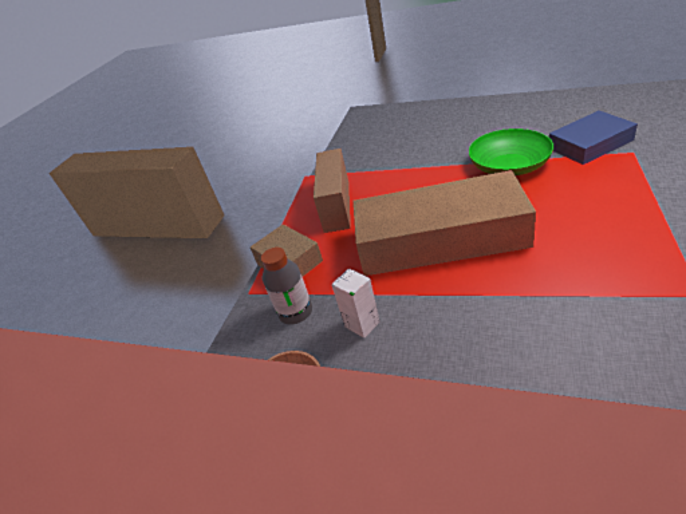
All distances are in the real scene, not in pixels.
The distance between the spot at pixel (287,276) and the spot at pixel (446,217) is 226mm.
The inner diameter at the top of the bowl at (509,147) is 129mm.
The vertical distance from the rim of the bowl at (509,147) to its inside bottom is 31mm.
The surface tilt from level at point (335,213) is 90 deg.
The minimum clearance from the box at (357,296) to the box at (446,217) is 66mm.
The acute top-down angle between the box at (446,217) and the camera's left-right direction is 1 deg.
